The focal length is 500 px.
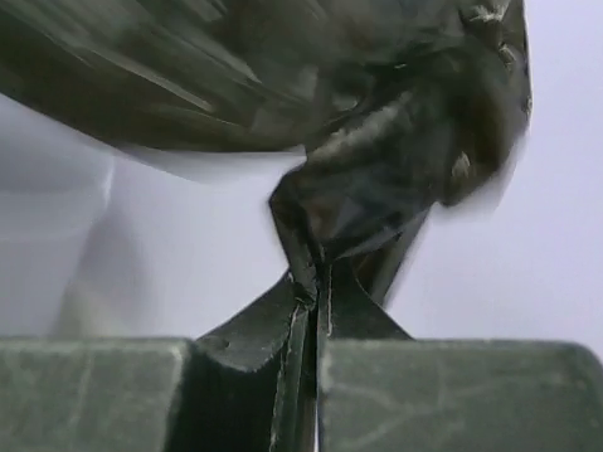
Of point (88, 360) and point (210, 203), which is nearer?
point (88, 360)

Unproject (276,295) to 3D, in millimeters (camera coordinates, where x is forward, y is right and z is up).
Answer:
(104, -5, -14)

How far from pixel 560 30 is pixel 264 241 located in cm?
41.6

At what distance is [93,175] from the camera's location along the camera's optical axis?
2.291ft

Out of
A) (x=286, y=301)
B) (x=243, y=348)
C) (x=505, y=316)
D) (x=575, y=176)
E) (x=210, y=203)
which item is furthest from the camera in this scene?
(x=210, y=203)

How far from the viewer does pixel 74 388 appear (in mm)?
34

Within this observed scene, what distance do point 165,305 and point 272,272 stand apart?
0.229 metres

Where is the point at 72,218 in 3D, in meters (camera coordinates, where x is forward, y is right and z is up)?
(0.603, -0.268, 0.010)

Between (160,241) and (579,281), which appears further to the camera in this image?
(160,241)

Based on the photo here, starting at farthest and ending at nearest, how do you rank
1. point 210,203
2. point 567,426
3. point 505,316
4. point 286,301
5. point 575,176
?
1. point 210,203
2. point 505,316
3. point 575,176
4. point 286,301
5. point 567,426

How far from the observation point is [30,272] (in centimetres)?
60.9

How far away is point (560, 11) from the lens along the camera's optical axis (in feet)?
1.343

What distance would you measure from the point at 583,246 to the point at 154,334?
0.649m

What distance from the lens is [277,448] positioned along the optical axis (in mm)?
64

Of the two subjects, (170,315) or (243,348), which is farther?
(170,315)

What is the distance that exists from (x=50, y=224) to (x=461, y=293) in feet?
1.500

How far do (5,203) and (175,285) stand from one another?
29.2 centimetres

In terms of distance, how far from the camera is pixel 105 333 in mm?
784

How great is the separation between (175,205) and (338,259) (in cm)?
64.2

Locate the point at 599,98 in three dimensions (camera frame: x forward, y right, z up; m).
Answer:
(0.402, 0.259, 0.110)

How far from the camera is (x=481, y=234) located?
48.7 centimetres

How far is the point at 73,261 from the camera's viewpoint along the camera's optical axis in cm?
67.5

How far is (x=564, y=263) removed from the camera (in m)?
0.444
